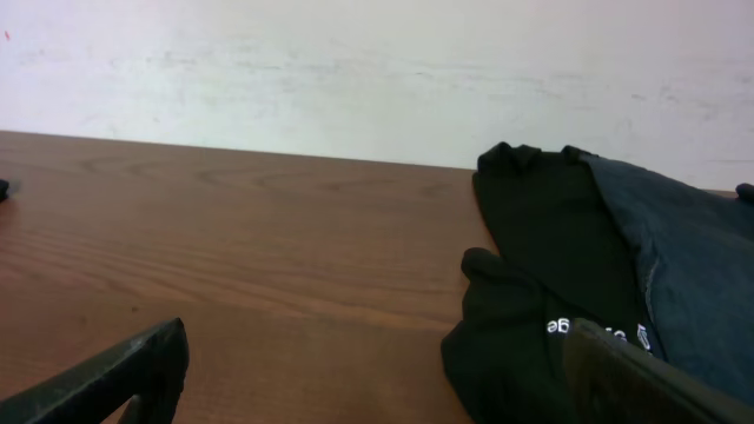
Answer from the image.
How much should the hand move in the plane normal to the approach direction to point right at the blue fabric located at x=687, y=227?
11.4 inches to the right, 3.5 inches down
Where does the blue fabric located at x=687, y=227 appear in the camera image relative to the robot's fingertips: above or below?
Above
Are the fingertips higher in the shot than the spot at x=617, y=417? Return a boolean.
True
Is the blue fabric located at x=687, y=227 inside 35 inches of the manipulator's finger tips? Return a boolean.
True
